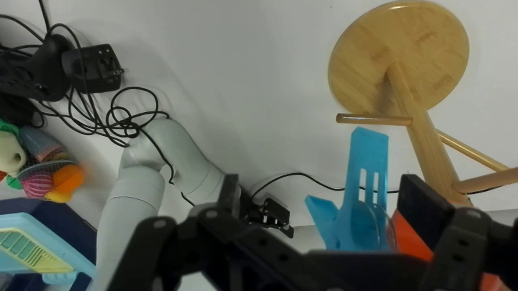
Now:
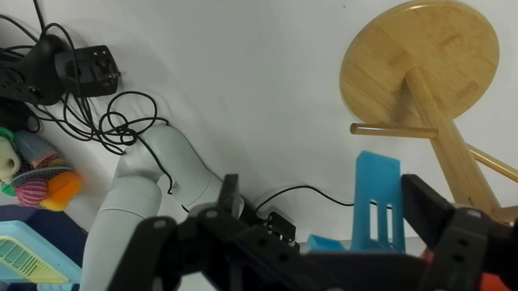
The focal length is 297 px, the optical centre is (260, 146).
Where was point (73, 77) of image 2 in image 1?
[80, 74]
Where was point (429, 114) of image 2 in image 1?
[406, 104]
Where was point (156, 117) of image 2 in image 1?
[157, 111]
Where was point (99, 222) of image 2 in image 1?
[109, 208]
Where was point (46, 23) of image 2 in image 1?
[51, 24]
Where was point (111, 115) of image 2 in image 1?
[115, 110]
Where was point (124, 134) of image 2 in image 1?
[127, 127]
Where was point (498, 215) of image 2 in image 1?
[457, 187]
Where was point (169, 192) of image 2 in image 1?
[170, 182]
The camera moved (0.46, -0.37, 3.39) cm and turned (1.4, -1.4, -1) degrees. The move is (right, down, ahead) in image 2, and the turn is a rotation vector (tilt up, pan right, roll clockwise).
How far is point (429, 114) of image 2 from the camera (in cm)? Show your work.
Same point in image 1: (406, 104)
Lens distortion: small
Without the rotation = (406, 104) rotated by (-1.4, 1.4, 1) degrees = (415, 114)
Parallax in x = 415 − 429 = -14 px
Pixels from centre = 415 − 260 = 155 px
Depth = (focal length × move right − pixels from centre × move ahead) ÷ parallax = (297 × 0.46 − 155 × 3.39) ÷ (-14) = (136.62 − 525.45) ÷ (-14) = -388.83 ÷ (-14) = 27.8 cm
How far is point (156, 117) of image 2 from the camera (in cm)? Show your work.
Same point in image 1: (157, 111)
Lens distortion: small
Without the rotation = (157, 111) rotated by (-1.4, 1.4, 1) degrees = (166, 117)
Parallax in x = 166 − 156 = 10 px
Pixels from centre = 166 − 260 = -94 px
Depth = (focal length × move right − pixels from centre × move ahead) ÷ parallax = (297 × 0.46 − (-94) × 3.39) ÷ 10 = (136.62 − (-318.66)) ÷ 10 = 455.28 ÷ 10 = 45.5 cm
